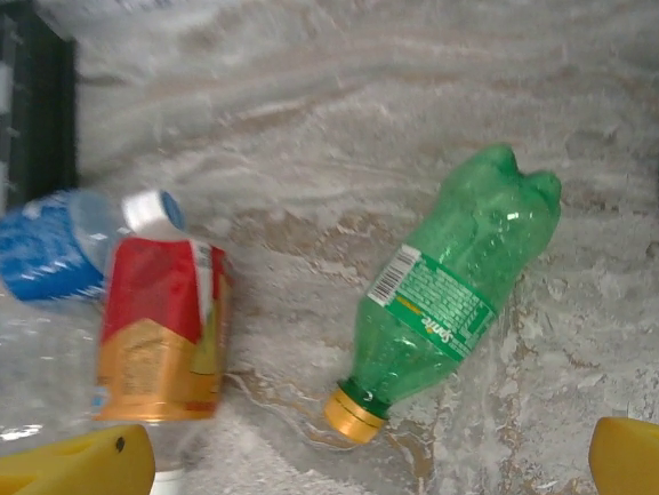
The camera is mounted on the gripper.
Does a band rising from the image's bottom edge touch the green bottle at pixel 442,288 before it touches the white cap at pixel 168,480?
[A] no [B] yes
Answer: A
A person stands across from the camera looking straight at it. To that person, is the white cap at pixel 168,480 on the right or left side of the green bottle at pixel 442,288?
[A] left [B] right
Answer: B
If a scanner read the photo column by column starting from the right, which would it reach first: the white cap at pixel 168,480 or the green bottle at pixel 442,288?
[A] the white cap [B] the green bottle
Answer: B
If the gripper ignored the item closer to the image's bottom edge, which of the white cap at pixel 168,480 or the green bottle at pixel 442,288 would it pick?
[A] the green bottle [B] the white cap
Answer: A
